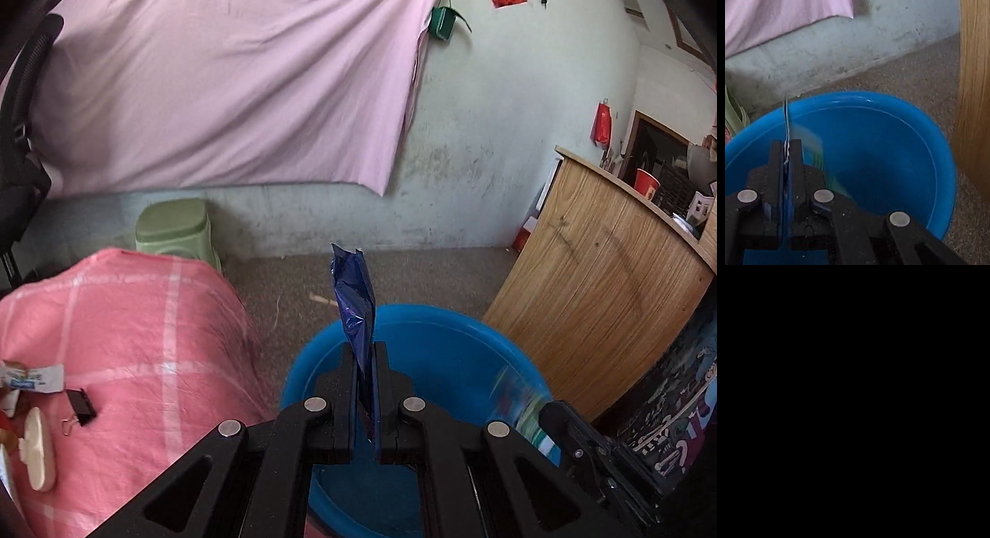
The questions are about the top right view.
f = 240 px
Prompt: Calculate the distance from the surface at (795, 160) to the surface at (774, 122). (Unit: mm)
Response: My estimate is 216 millimeters.

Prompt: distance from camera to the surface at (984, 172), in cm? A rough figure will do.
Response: I'd say 61 centimeters.

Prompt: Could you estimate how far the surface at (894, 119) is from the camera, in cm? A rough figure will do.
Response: 27 centimeters or so.

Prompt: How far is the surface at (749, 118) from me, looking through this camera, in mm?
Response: 1021 millimeters from the camera.

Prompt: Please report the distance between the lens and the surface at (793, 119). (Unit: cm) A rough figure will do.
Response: Approximately 31 centimeters.

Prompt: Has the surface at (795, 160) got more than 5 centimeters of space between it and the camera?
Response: Yes

